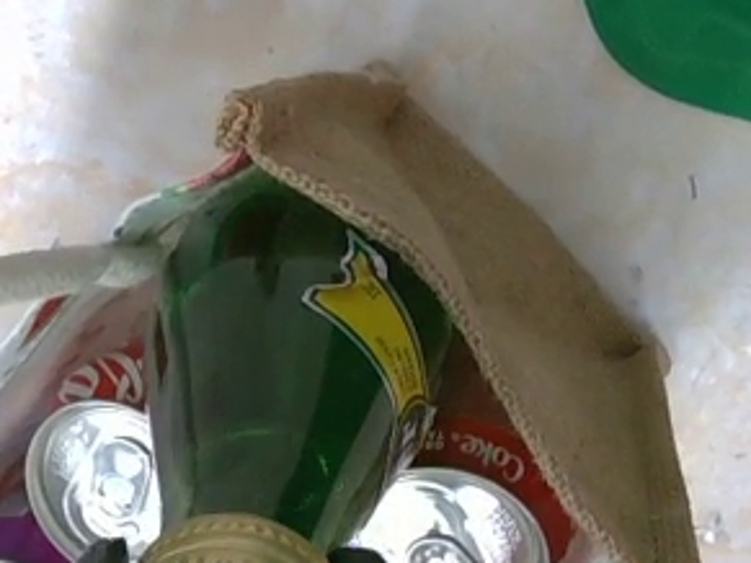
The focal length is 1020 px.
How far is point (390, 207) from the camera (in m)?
0.207
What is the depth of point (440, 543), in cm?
24.6
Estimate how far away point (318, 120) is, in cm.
23.3
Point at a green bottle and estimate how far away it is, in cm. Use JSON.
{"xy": [300, 342], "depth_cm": 16.8}
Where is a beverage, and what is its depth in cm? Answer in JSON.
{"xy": [460, 541], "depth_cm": 24.4}
